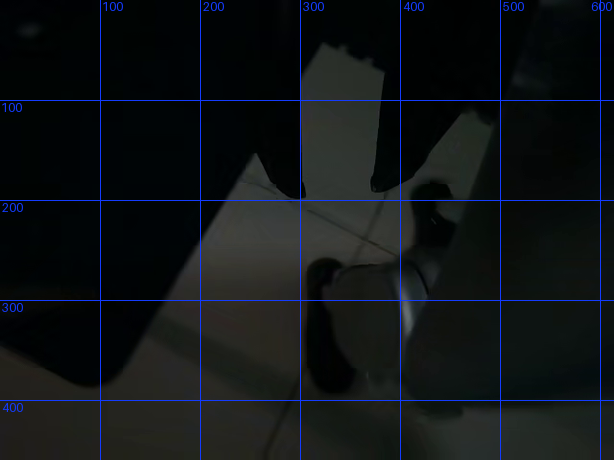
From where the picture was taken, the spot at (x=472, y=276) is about 136 millimeters away.
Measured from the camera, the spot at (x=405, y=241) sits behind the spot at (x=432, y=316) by 397 millimeters.
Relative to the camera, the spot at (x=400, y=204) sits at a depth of 583 millimeters.
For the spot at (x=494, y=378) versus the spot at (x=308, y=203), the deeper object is the spot at (x=308, y=203).
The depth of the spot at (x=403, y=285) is 229 millimeters.
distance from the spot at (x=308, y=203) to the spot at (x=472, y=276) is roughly 447 millimeters
